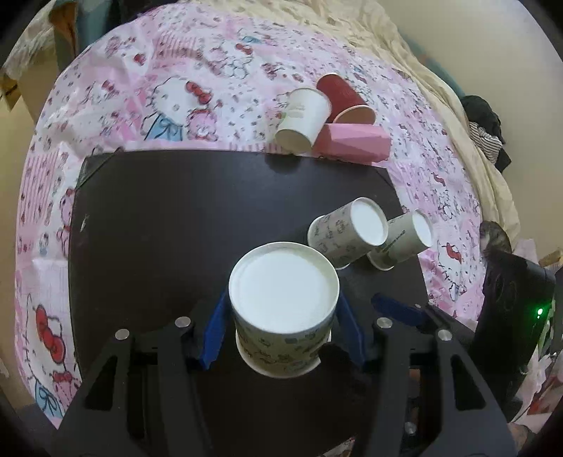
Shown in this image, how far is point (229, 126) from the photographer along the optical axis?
276 millimetres

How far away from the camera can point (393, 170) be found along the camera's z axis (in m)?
0.388

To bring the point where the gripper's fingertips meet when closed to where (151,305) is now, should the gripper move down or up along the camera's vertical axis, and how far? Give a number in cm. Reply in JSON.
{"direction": "down", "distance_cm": 3.9}

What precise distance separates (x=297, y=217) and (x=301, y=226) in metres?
0.012

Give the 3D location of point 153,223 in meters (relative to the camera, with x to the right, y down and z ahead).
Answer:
(-0.130, -0.002, 0.190)

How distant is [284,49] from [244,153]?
36.7cm

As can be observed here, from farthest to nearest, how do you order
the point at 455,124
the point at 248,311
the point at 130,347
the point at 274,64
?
the point at 455,124 → the point at 274,64 → the point at 248,311 → the point at 130,347

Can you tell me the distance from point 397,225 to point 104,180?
13.90 inches

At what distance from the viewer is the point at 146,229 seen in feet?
0.605

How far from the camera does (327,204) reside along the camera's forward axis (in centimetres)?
29.0

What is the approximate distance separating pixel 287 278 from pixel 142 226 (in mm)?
167

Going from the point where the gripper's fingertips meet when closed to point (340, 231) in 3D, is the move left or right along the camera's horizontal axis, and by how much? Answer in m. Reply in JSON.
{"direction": "right", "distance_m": 0.058}

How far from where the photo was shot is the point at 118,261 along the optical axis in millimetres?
162

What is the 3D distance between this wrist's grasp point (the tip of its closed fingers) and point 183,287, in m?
0.108

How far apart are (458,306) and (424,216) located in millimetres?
254

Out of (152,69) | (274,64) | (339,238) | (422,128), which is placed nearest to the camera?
(339,238)

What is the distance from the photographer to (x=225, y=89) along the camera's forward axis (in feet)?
0.971

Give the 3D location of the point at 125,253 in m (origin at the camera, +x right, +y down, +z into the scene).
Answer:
(-0.152, 0.028, 0.168)

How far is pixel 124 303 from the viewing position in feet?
0.497

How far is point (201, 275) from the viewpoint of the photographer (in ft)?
0.632

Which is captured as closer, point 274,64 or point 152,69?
point 152,69

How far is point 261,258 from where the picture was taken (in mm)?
105

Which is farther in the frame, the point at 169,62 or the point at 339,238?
the point at 169,62

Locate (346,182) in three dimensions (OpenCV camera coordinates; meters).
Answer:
(0.098, -0.066, 0.322)

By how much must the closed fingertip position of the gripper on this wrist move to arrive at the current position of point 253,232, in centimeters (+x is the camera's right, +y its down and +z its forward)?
(-3.2, -2.7, 10.1)

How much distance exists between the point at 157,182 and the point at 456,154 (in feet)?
3.050
